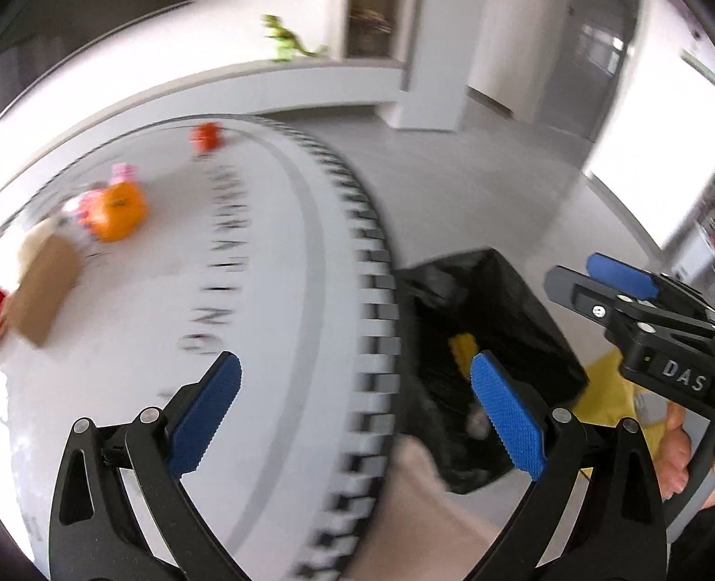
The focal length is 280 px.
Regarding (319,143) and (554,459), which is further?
(319,143)

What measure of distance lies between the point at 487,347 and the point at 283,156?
0.559 m

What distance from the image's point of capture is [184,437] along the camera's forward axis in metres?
0.062

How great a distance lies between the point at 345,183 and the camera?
263 millimetres

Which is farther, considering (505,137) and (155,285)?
(505,137)

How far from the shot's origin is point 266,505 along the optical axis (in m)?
0.108

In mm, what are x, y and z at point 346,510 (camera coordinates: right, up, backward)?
(-6, -111, -111)

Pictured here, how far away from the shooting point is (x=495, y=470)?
294mm

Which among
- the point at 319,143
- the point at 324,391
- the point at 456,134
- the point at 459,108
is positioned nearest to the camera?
the point at 324,391

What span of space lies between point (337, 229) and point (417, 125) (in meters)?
1.395

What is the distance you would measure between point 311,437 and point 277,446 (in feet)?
0.061

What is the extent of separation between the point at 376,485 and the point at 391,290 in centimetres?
12.5

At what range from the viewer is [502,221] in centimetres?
93.3

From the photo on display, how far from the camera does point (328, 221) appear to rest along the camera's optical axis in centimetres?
22.9

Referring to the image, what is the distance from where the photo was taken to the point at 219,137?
319 mm

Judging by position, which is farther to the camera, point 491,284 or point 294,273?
point 491,284

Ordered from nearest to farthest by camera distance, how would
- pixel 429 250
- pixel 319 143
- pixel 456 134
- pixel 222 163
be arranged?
pixel 222 163 < pixel 319 143 < pixel 429 250 < pixel 456 134

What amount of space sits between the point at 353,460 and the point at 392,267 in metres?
0.133

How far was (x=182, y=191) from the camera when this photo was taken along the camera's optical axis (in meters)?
0.247

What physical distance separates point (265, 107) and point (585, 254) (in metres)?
1.500

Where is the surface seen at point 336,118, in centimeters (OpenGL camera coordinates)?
(-11.2, 93.9, -134.6)

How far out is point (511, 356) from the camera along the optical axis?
1.727ft

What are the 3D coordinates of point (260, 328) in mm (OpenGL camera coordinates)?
(-60, -24, -169)
